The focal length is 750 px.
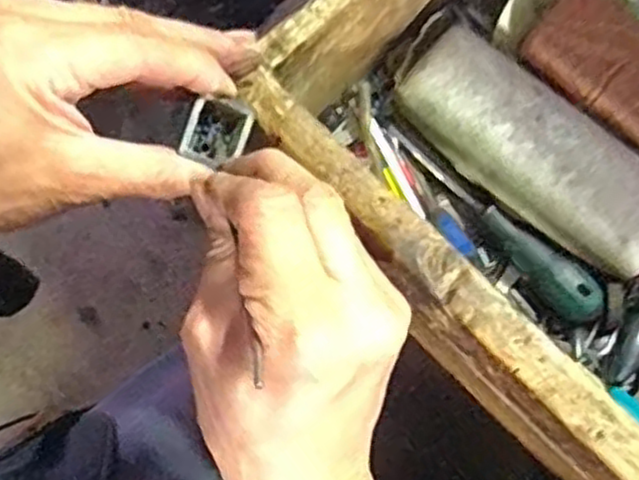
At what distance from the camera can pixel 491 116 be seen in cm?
37.5

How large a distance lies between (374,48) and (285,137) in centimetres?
11.0

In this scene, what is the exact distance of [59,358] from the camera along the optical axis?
1.023 m

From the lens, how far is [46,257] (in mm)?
1040

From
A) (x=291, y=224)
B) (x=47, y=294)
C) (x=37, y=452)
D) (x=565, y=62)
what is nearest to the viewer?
(x=291, y=224)

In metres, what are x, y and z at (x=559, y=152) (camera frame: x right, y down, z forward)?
(0.118, -0.043, 0.370)

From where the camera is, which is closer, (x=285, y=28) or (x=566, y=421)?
(x=566, y=421)

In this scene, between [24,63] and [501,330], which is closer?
[24,63]

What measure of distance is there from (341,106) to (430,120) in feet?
0.180

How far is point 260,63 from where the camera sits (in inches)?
12.55

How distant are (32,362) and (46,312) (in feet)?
0.231

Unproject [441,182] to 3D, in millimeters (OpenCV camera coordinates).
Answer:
(66, -31, 406)

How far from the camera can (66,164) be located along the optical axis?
0.281m

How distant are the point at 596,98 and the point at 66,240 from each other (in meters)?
0.831

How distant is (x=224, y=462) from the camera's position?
270mm

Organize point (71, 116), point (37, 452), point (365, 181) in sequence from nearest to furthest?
point (71, 116) < point (365, 181) < point (37, 452)

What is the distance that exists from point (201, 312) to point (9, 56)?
10.7 cm

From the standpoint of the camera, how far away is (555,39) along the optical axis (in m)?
0.380

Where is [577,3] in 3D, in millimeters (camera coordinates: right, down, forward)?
(129, -118, 382)

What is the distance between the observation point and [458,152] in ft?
1.245

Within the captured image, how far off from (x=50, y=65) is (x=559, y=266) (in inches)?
9.97

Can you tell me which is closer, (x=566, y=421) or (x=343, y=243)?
(x=343, y=243)

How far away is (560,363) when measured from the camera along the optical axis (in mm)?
286
